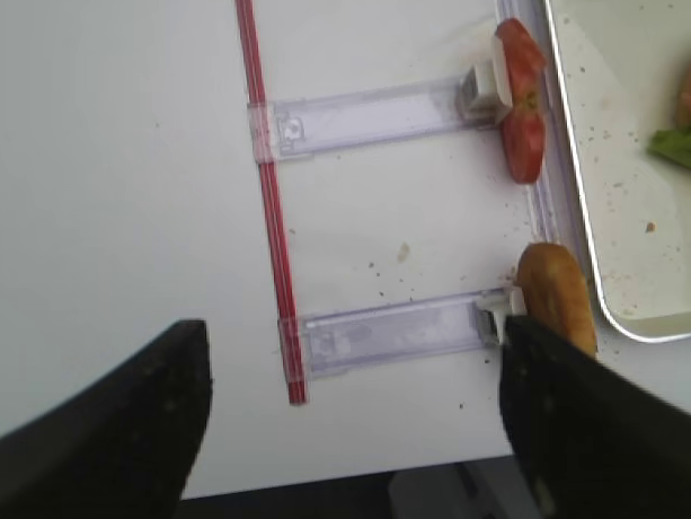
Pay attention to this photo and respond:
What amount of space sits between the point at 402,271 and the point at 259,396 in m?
0.118

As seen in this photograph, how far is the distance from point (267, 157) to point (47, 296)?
16.4cm

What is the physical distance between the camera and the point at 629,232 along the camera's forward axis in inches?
13.33

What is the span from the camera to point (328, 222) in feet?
1.146

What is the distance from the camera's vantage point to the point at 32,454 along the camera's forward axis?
70mm

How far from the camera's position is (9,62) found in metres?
0.360

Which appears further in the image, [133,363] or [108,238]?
[108,238]

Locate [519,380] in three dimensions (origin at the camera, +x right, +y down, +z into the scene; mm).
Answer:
(34, 23, 109)

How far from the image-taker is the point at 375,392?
13.63 inches

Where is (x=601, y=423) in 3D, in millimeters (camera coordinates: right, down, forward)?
(36, 23, 78)

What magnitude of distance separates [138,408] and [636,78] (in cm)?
35.6

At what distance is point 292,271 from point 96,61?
7.37 inches

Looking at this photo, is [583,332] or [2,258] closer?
[583,332]

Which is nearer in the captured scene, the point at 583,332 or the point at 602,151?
the point at 583,332

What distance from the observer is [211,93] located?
13.91 inches

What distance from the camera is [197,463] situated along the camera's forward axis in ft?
1.151

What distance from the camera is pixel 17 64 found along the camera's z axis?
360 millimetres
